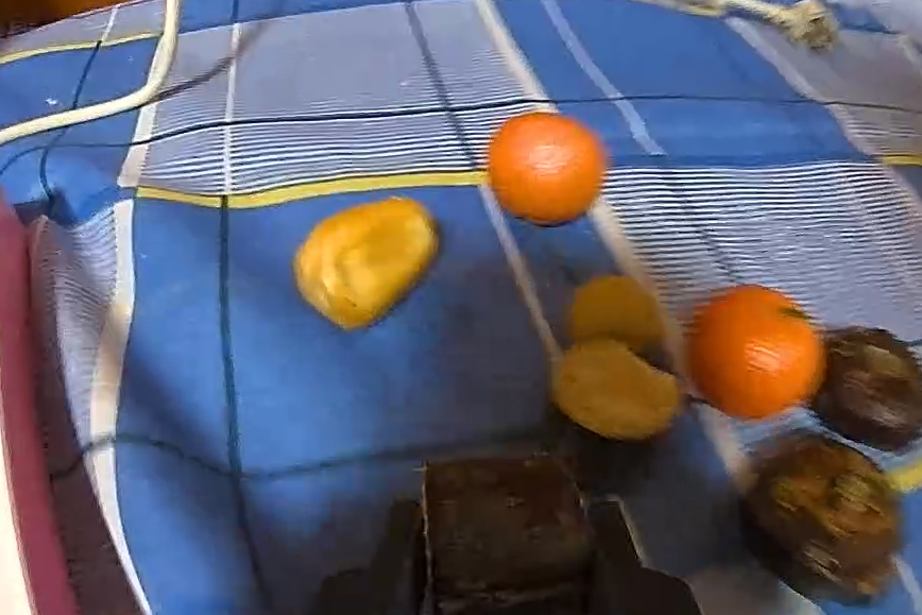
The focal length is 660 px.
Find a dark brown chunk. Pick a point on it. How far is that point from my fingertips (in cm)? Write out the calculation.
Where the fingertips would meet: at (500, 518), depth ~ 13.1 cm
Dark brown chunk: at (507, 542), depth ~ 10.5 cm
Ahead = object depth - fingertip depth = 10.5 - 13.1 = -2.6 cm
Right of the fingertips ~ 0.1 cm
Down from the fingertips ~ -0.3 cm
Straight-line distance = sqrt(ahead**2 + right**2 + down**2) = sqrt((-2.6)**2 + 0.1**2 + (-0.3)**2) = 2.6 cm
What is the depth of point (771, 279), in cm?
22.7
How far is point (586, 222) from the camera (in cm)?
23.1
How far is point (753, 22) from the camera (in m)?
0.37
